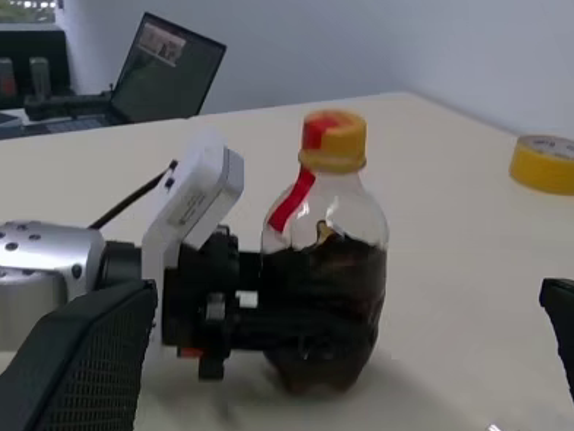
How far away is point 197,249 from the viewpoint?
10.59 inches

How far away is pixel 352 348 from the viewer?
29.4 cm

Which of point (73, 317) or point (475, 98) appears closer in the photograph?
point (73, 317)

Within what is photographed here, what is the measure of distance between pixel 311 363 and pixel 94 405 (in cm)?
23.0

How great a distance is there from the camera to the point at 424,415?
0.309 metres

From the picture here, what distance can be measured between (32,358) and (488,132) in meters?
0.753

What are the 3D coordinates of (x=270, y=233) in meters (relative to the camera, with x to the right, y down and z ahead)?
(-0.008, 0.009, 0.287)

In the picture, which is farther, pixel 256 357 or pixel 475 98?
pixel 475 98

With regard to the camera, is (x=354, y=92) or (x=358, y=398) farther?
(x=354, y=92)

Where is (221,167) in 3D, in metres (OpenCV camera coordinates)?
(-0.028, -0.020, 0.247)

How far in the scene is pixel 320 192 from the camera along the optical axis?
0.894 ft

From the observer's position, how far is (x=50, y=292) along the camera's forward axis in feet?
0.867

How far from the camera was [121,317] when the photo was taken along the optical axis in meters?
0.084

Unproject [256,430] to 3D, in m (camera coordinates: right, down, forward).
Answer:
(-0.016, 0.111, 0.293)

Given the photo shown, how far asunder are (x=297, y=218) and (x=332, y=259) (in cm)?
2.5

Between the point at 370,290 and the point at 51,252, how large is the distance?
153 millimetres

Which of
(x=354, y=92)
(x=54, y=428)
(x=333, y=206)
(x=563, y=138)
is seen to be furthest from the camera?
(x=354, y=92)

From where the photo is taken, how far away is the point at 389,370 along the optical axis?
1.110ft

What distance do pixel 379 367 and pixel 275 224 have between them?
0.391ft

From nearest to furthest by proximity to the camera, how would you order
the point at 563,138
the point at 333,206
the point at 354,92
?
the point at 333,206, the point at 563,138, the point at 354,92

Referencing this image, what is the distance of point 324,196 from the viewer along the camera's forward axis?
0.272m

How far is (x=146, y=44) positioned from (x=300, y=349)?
78.2 centimetres

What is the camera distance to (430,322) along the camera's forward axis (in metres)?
0.382
